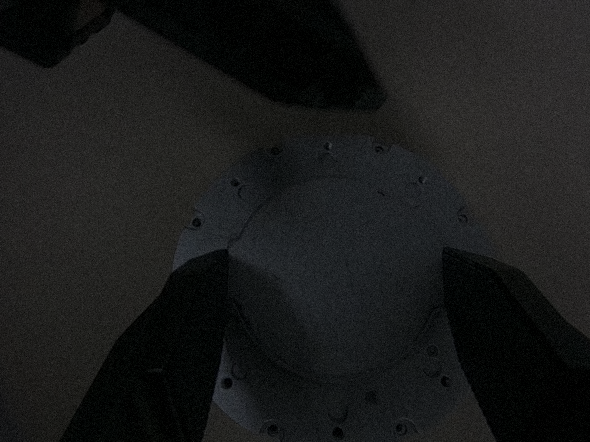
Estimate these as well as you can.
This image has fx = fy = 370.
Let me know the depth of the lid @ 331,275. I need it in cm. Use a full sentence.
In camera coordinates, the lid @ 331,275 has a depth of 9.4 cm.
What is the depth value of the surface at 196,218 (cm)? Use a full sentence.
In this image, the depth of the surface at 196,218 is roughly 10.4 cm.
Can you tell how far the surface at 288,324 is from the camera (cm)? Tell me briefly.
The depth of the surface at 288,324 is 9.2 cm.
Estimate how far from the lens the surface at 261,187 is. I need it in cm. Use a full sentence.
By my estimate, the surface at 261,187 is 10.3 cm from the camera.
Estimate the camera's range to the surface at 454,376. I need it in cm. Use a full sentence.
In this image, the depth of the surface at 454,376 is roughly 8.9 cm.
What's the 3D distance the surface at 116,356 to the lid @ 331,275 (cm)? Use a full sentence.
The 3D distance between the surface at 116,356 and the lid @ 331,275 comes to 5.3 cm.
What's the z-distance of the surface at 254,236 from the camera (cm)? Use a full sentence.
The surface at 254,236 lies at roughly 9.9 cm from the camera.
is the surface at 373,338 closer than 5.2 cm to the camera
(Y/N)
N
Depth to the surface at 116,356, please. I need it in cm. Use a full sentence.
The range from the camera to the surface at 116,356 is 6.0 cm.
